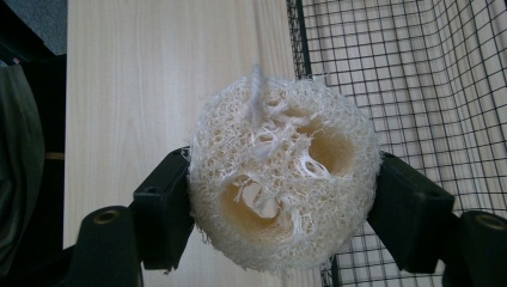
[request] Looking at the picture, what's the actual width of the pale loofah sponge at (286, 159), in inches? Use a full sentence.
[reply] The pale loofah sponge at (286, 159) has a width of 2.0 inches.
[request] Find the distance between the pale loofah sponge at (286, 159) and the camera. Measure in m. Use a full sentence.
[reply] The pale loofah sponge at (286, 159) sits 0.066 metres from the camera.
